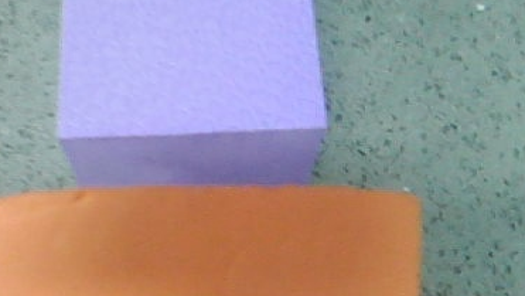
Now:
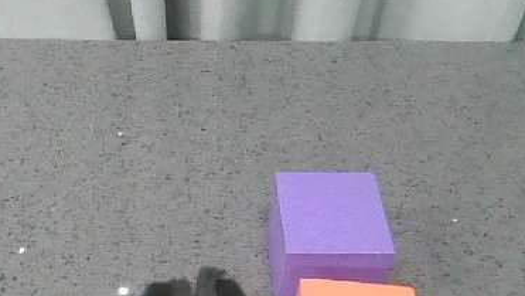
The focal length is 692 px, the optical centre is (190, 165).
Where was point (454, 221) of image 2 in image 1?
[480, 9]
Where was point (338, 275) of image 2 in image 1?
[203, 169]
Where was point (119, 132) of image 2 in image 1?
out of view
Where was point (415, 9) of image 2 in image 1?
out of view
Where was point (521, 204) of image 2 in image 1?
out of view
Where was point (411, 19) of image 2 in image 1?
out of view
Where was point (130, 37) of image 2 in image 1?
out of view
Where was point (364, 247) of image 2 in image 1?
[252, 113]
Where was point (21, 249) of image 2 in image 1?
out of view
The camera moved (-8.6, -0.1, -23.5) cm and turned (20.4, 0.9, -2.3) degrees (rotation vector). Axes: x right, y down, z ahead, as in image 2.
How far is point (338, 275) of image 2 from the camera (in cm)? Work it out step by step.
Match in image 1: (203, 169)
Lens distortion: small
Corrected for the turn = (203, 169) rotated by (-20.4, -0.9, 2.3) degrees = (187, 427)
Shift in y = 427 - 275 = 152 px
Pixels from centre = 427 - 165 = 262 px
Depth = (focal length * move down - pixels from centre * move ahead) / shift = (692 * (-0.1) - 262 * (-23.5)) / 152 = (-69.2 - (-6157)) / 152 = 6087.8 / 152 = 40.1 cm
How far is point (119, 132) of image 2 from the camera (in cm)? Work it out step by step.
Match in image 1: out of view, so can't triangulate
Depth ≈ 53.2 cm
